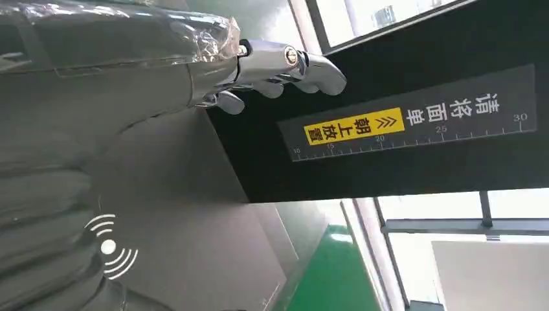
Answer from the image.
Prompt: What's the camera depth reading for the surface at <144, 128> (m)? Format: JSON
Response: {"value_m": 0.261}

